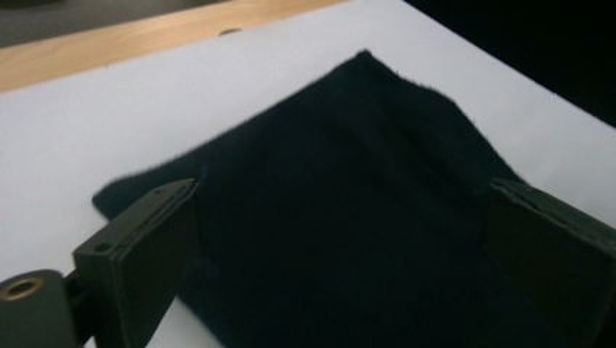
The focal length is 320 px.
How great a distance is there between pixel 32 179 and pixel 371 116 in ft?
0.83

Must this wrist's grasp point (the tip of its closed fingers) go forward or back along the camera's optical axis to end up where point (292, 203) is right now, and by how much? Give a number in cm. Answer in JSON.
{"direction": "forward", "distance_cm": 10.4}

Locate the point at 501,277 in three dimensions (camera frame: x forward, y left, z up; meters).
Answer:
(0.209, -0.129, -0.069)

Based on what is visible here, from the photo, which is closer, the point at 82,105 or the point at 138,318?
the point at 138,318

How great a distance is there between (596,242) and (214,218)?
181mm

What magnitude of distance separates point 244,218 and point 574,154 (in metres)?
0.32

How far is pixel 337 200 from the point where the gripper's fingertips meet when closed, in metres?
0.11

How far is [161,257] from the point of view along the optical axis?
2.94 inches

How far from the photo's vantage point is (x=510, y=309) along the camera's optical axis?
196mm

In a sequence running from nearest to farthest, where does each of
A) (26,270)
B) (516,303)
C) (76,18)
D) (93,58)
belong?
(26,270) < (516,303) < (93,58) < (76,18)

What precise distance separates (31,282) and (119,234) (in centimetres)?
1.6

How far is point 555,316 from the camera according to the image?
2.74 inches

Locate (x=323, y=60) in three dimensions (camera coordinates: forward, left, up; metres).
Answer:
(0.336, -0.016, 0.122)

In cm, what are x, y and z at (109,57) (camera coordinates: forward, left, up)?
(31.7, 20.1, 11.8)

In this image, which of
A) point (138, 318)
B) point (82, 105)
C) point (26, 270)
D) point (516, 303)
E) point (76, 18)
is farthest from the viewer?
point (76, 18)

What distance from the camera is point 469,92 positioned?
1.121ft

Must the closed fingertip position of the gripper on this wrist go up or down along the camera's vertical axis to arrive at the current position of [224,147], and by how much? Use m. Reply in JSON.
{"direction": "up", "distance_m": 0.027}

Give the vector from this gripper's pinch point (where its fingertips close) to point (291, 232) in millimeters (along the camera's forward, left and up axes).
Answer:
(92, 21, -31)

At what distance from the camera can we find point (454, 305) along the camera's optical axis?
7.63 inches

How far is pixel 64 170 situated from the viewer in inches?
8.34

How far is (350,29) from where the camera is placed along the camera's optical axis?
0.38 meters

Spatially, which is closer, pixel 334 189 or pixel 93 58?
pixel 334 189

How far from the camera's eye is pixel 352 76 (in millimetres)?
307

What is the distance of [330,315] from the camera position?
0.18 metres

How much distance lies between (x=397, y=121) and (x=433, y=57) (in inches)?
5.89

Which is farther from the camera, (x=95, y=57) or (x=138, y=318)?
(x=95, y=57)

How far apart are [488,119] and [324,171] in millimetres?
195
